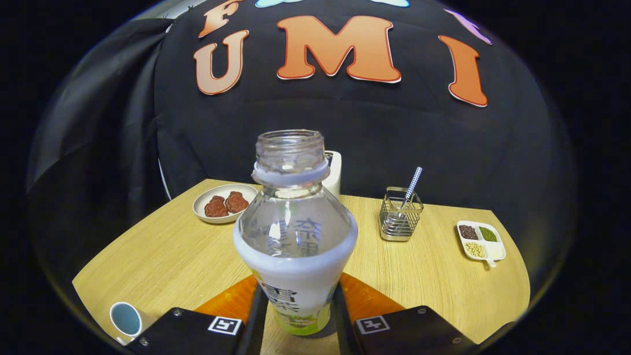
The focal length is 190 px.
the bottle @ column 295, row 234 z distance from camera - 7.5 centimetres
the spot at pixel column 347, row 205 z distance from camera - 51.0 centimetres
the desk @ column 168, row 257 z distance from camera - 27.5 centimetres
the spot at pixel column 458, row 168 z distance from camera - 45.0 centimetres
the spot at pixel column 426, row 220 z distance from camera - 42.3 centimetres
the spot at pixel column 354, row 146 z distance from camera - 52.0 centimetres
